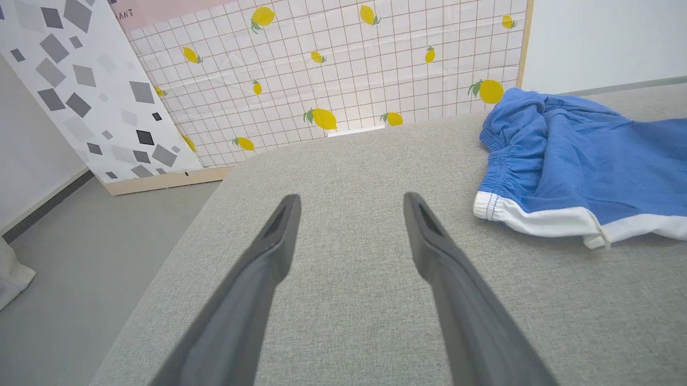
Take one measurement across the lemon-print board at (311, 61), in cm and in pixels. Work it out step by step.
Actual size: about 125.8 cm
Edges: (158, 94), (525, 16)
Size in the image = sqrt((525 - 158)^2 + (94 - 16)^2) = 375 px
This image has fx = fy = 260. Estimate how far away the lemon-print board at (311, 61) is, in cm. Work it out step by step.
Depth = focal length * actual size / size in the image = 260 * 125.8 / 375 = 87.2 cm
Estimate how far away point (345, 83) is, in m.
0.902
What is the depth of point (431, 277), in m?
0.087
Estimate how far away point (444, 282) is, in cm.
7.7
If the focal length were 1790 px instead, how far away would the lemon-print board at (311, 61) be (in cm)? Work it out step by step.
Depth = focal length * actual size / size in the image = 1790 * 125.8 / 375 = 600.5 cm
